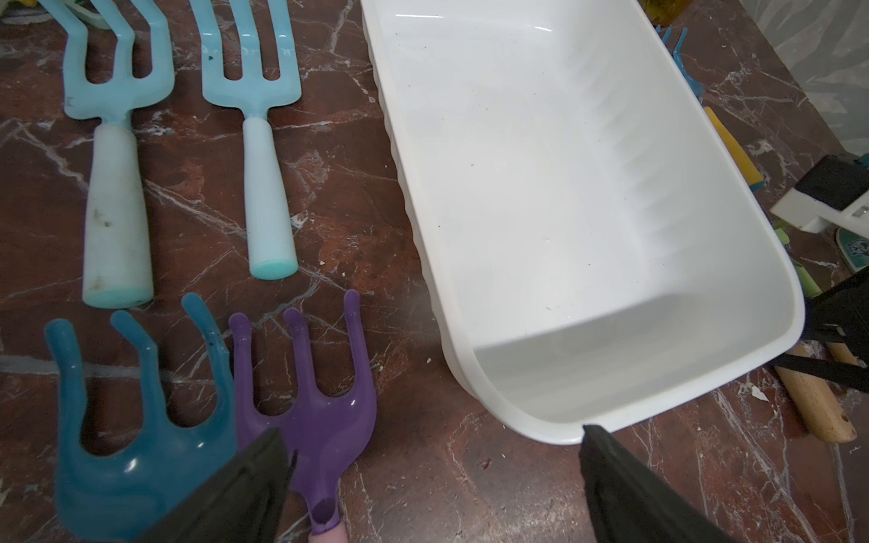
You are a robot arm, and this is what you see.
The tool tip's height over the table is 9.4 cm.
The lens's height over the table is 19.8 cm.
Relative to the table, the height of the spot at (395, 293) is 0.0 cm.
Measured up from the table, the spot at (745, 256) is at 5.7 cm.
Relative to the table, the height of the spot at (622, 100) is 3.4 cm.
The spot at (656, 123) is 4.7 cm above the table.
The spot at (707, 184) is 5.7 cm above the table.
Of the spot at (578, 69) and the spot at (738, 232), the spot at (578, 69) is lower.
